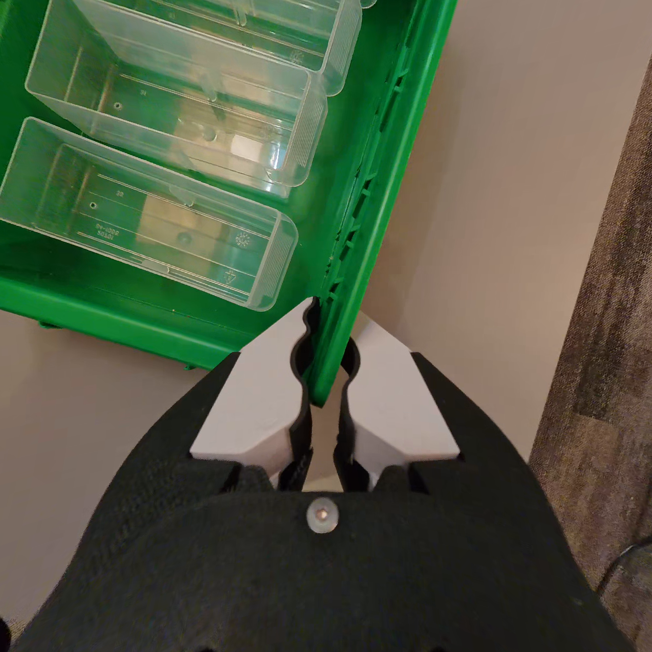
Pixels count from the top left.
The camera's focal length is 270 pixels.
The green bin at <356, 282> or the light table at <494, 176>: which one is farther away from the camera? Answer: The light table
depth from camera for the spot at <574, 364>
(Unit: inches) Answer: 35 inches
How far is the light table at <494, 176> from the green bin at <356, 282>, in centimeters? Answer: 17 centimeters
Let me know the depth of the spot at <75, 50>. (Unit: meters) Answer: 0.16 meters
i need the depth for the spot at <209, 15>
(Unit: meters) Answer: 0.17 meters
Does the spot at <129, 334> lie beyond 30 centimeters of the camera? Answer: Nope
